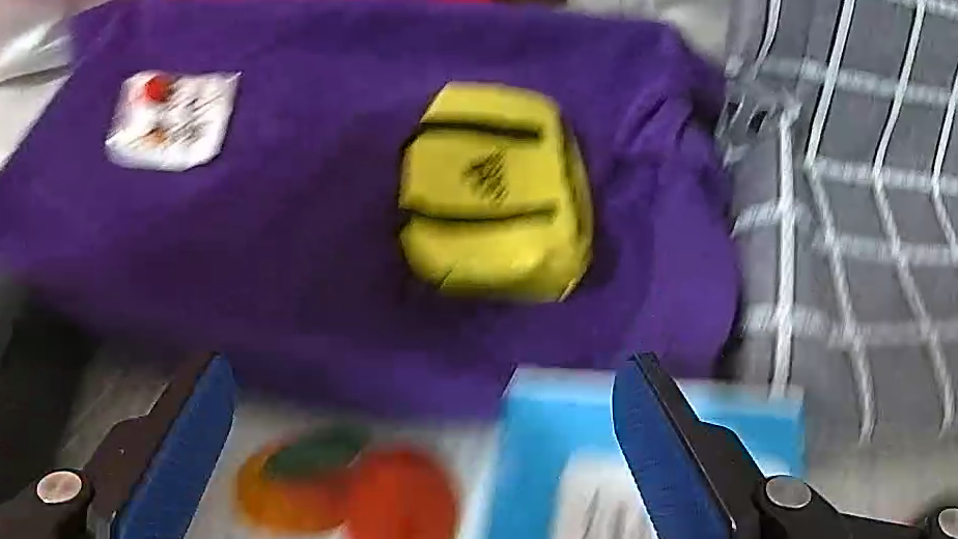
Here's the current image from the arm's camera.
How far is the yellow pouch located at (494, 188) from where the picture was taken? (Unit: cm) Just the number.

26.1

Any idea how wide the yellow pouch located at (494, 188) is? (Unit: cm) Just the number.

7.8

